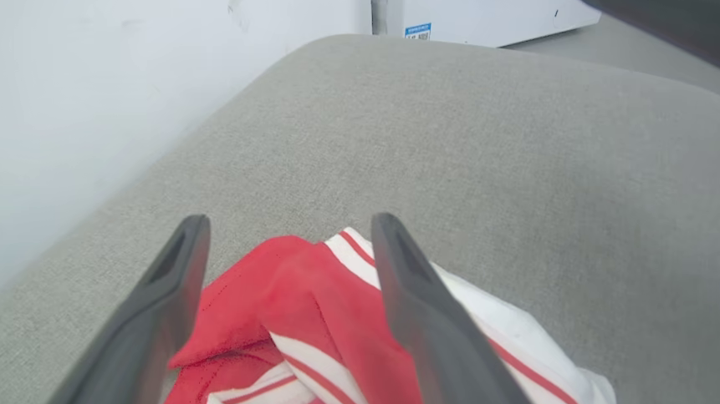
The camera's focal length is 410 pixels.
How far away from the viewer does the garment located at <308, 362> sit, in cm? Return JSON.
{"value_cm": 16.5}
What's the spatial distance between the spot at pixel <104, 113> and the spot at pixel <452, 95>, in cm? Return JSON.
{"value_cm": 42.8}
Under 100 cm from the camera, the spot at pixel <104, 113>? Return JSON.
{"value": true}
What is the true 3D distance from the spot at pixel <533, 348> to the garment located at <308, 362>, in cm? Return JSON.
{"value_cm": 9.4}
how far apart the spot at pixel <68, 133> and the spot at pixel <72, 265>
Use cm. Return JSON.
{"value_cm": 25.5}
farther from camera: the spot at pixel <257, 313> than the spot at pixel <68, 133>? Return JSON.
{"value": false}
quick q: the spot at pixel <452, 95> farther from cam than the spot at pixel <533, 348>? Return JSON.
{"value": true}
